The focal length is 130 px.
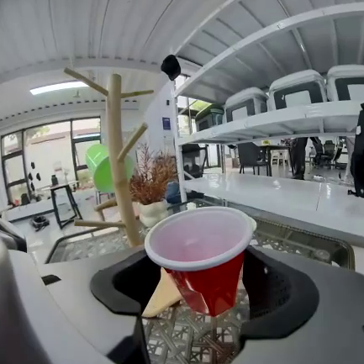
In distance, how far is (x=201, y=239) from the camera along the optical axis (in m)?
0.098

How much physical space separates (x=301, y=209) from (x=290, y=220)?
2.87 inches

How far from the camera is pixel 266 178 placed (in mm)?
915

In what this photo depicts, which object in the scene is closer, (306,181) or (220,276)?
(220,276)

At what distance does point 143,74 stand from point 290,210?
135.80 inches

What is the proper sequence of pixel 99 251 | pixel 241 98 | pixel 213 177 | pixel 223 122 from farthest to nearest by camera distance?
pixel 213 177 > pixel 223 122 > pixel 241 98 > pixel 99 251

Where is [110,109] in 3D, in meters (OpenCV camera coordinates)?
(-0.099, -0.098, 0.152)

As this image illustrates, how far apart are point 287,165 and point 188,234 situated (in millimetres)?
4500

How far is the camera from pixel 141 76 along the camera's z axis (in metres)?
2.447

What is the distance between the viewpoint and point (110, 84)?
0.147 meters

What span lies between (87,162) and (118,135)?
88 mm

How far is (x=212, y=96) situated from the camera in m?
1.041

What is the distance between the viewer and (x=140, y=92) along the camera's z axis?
7.38 inches

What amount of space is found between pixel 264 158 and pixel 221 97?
1.343 meters

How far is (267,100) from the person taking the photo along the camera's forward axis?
0.512 metres

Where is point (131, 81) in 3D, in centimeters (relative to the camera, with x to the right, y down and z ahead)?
(-129.0, -239.7, 259.2)

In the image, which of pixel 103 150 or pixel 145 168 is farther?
pixel 145 168

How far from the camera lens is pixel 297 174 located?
5.829 ft

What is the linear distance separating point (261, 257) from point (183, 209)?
0.493 m

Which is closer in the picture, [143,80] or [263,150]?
[263,150]

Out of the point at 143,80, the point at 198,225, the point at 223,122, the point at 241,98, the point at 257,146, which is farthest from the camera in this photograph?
the point at 143,80

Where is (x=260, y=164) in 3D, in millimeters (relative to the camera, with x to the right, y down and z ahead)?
(1221, -287, 1763)

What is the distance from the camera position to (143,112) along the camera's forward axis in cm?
388.1
